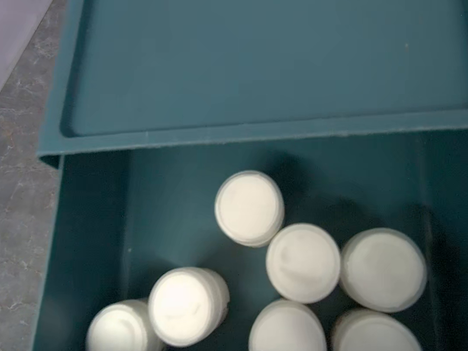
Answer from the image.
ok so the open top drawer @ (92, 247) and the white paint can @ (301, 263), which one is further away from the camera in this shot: The open top drawer, by depth.
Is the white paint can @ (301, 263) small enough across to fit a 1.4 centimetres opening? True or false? false
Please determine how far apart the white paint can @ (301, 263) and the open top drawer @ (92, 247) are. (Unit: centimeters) Around 10.6 centimetres.
